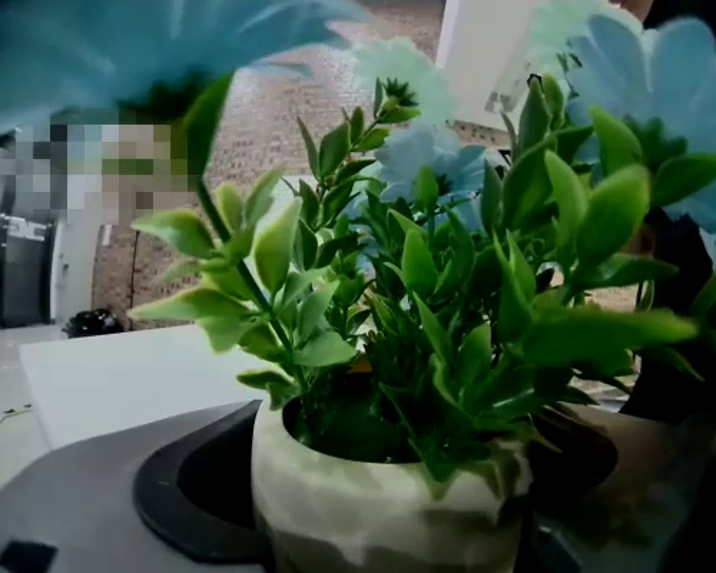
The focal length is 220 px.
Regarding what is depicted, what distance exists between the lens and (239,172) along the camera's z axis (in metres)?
1.800

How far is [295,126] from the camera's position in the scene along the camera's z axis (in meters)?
1.751

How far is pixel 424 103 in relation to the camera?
1596 mm

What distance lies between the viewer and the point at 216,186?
1829 millimetres

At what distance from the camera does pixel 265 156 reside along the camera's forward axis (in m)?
1.771

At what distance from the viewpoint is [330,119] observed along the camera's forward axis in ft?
5.603

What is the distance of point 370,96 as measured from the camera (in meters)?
1.673

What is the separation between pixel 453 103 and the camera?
141.1cm

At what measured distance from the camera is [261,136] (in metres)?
1.795
